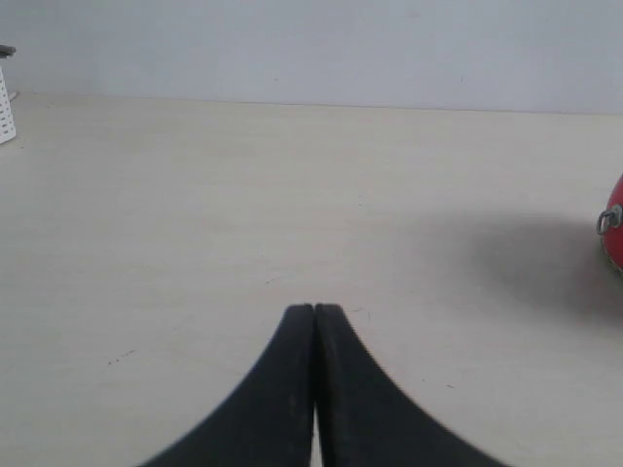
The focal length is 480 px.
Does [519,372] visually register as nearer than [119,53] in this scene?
Yes

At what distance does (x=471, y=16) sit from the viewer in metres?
0.61

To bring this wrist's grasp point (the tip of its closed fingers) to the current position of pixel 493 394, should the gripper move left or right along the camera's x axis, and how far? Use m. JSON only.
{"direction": "right", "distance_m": 0.114}

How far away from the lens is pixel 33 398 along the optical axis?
28.9 cm

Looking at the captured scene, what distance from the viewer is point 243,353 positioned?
32.2 cm

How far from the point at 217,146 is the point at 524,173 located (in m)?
0.35

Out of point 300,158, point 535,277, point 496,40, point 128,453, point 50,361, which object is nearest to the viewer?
point 128,453

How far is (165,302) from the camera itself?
357 mm

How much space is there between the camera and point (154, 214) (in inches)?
17.56

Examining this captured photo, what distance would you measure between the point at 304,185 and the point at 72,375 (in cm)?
27.6

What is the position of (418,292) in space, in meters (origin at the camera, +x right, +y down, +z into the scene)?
(0.086, 0.063, 0.377)

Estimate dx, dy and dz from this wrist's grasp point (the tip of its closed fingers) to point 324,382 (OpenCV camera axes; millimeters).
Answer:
(1, 0, -29)

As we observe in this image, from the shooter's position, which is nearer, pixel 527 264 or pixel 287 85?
pixel 527 264

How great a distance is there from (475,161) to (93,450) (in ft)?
1.54

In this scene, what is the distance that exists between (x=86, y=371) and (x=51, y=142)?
339 mm

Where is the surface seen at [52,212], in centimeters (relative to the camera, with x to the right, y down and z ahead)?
(-23.5, 0.1, 44.2)

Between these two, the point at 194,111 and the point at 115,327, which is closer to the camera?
the point at 115,327

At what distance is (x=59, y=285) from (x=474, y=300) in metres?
0.32

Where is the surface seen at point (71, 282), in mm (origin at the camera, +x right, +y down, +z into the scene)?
(-182, 54, 370)

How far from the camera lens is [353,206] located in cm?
47.1

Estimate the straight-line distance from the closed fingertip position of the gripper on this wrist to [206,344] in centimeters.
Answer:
22.7

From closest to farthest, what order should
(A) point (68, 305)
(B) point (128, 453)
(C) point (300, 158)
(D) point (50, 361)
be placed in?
(B) point (128, 453)
(D) point (50, 361)
(A) point (68, 305)
(C) point (300, 158)

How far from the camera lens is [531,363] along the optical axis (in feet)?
1.07

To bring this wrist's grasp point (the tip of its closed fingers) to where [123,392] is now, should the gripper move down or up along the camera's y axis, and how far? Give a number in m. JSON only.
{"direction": "down", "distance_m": 0.078}

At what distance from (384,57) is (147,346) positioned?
48.0 cm

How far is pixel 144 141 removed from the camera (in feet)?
1.85

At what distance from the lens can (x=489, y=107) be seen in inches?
26.87
